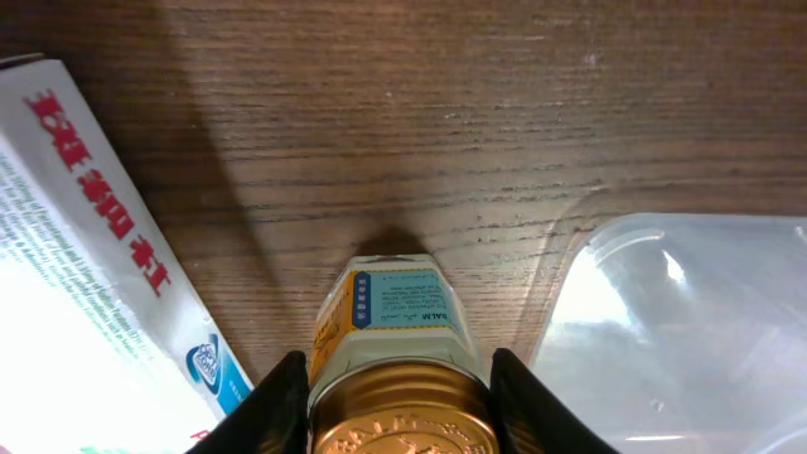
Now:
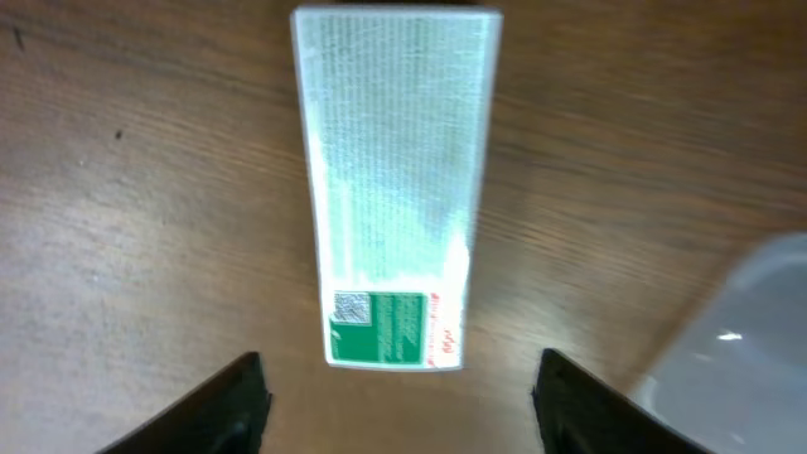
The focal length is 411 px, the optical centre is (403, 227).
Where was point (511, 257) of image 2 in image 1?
[293, 326]
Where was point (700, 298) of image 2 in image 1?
[540, 306]
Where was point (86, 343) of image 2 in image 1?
out of view
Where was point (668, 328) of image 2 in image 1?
[519, 345]
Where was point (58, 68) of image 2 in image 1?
out of view
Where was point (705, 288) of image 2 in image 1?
[541, 295]
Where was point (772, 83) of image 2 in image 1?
[508, 45]
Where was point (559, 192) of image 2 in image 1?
[306, 243]
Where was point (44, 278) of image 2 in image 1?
out of view
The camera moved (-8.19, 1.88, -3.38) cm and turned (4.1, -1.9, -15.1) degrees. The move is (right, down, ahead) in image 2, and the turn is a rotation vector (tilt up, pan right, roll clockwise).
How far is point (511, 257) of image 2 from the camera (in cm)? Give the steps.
In image 1: (293, 326)
Lens distortion: small
Without the rotation = (293, 326) rotated by (-4.1, 1.9, 15.1) degrees = (280, 325)
Disparity in x = 280 − 511 = -231 px
Pixels from centre = 280 − 403 = -123 px
Depth = (focal length × move right − pixels from centre × move ahead) / disparity = (411 × (-8.19) − (-123) × (-3.38)) / (-231) = (-3366.09 − 415.74) / (-231) = -3781.83 / (-231) = 16.4 cm
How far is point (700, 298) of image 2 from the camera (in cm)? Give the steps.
In image 1: (540, 306)
Lens distortion: small
Without the rotation = (540, 306) rotated by (-4.1, 1.9, 15.1) degrees = (528, 374)
Disparity in x = 528 − 700 = -172 px
Pixels from centre = 528 − 403 = 125 px
Depth = (focal length × move right − pixels from centre × move ahead) / disparity = (411 × (-8.19) − 125 × (-3.38)) / (-172) = (-3366.09 − (-422.5)) / (-172) = -2943.59 / (-172) = 17.1 cm
